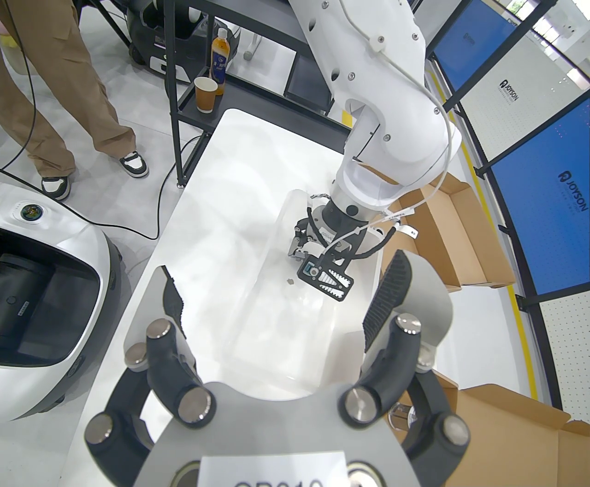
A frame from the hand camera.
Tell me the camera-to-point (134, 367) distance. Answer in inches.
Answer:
Around 2.8 inches
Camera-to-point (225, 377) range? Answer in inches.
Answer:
Around 12.3 inches
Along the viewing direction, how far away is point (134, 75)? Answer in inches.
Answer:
Around 45.1 inches
